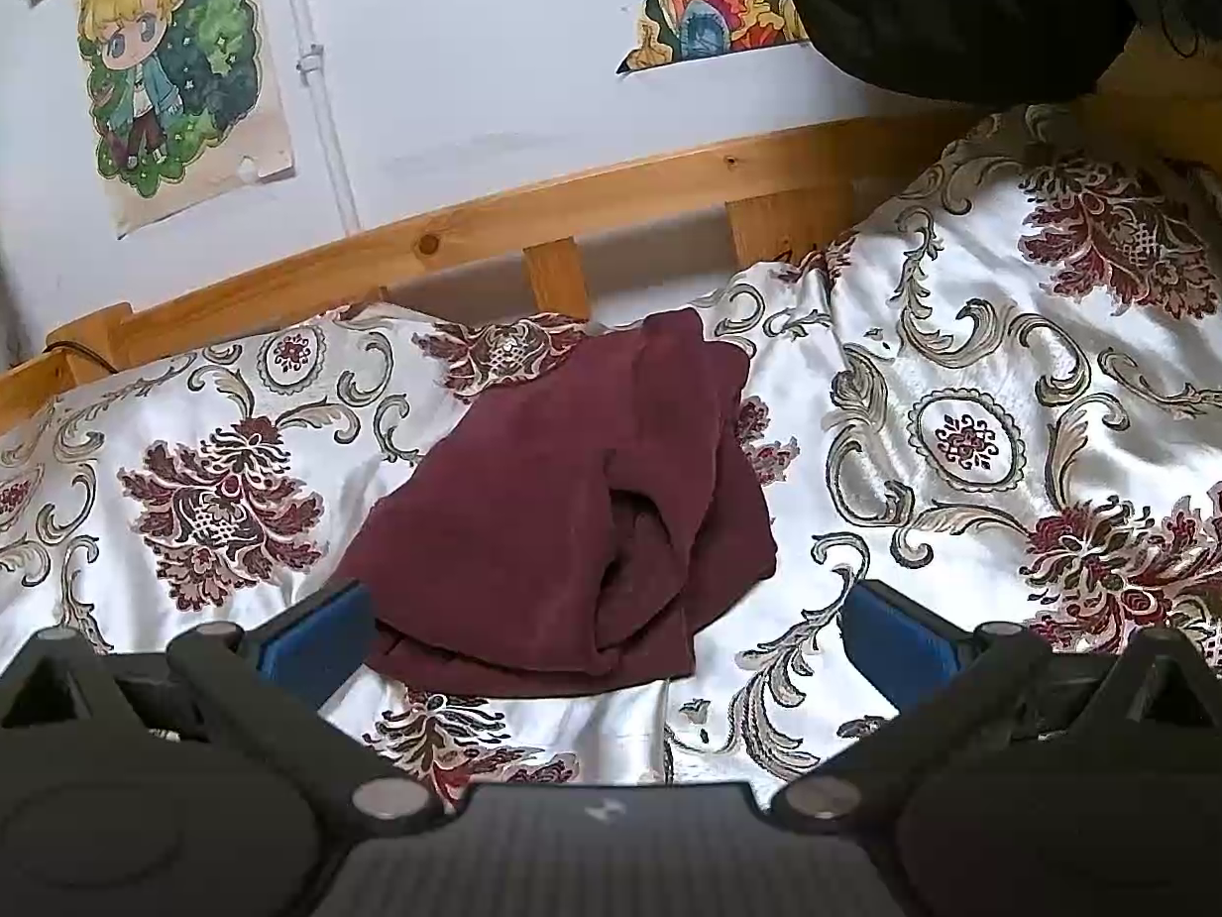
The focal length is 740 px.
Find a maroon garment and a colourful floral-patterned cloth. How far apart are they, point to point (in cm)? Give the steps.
Maroon garment: pixel (559, 549), depth ≈ 33.1 cm
Colourful floral-patterned cloth: pixel (1055, 397), depth ≈ 35.5 cm
Difference across the image ≈ 28.0 cm
Depth difference = 35.5 − 33.1 = 2.4 cm
Distance = √(difference across the image² + depth difference²) = √(28.0² + 2.4²) = 28.1 cm
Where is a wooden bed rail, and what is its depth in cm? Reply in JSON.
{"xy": [774, 173], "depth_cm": 61.9}
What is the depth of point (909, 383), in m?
0.429
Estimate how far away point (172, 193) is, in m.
0.687
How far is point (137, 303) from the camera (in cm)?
72.8
